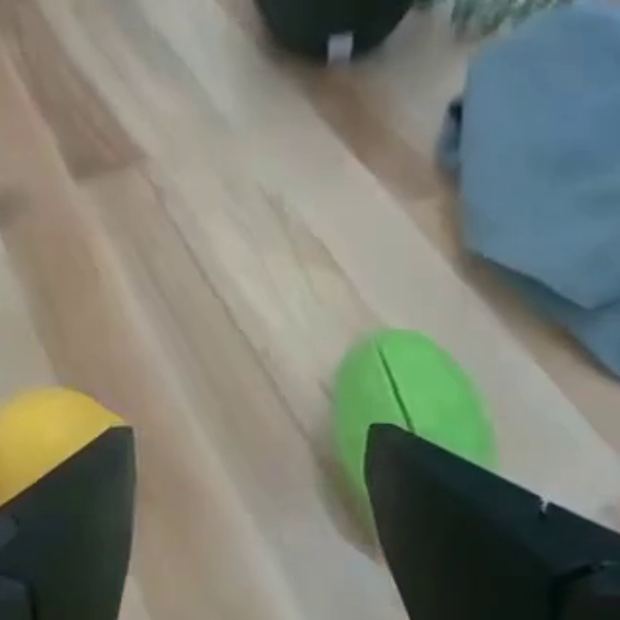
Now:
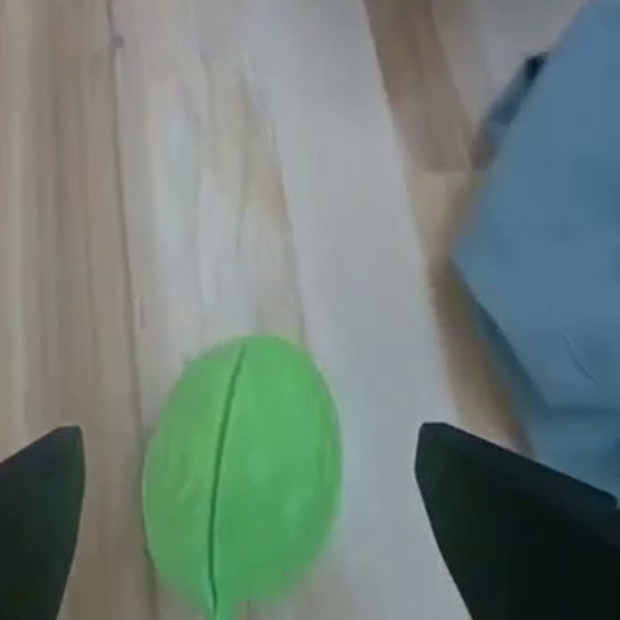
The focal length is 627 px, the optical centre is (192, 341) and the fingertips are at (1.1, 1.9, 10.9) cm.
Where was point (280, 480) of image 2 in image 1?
[447, 425]
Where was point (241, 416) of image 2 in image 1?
[406, 392]
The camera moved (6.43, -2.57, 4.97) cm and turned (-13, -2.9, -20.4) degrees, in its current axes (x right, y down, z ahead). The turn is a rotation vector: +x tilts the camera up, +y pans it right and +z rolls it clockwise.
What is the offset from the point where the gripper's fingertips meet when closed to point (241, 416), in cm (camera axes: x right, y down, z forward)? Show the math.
Match in image 1: (406, 392)
Lens distortion: small
With the camera's turn undone = (406, 392) rotated by (13, 2.9, 20.4) degrees = (433, 330)
Disparity in x = 433 - 241 = 192 px
Pixels from centre = 433 - 192 = 241 px
Depth = (focal length · move right - pixels from centre · move ahead) / disparity = (627 · 6.43 - 241 · 4.97) / 192 = (4031.61 - 1197.77) / 192 = 2833.84 / 192 = 14.8 cm
Right of the camera = (x - centre x) · depth / focal length = (241 - 192) · 14.8 / 627 = 1.2 cm
Down from the camera = (y - centre y) · depth / focal length = (416 - 341) · 14.8 / 627 = 1.8 cm
From the fingertips = (right, down, depth) - fingertips = (1.2, 1.8, 14.8) - (1.1, 1.9, 10.9) = (0.1, -0.1, 3.9) cm
Between the fingers? no
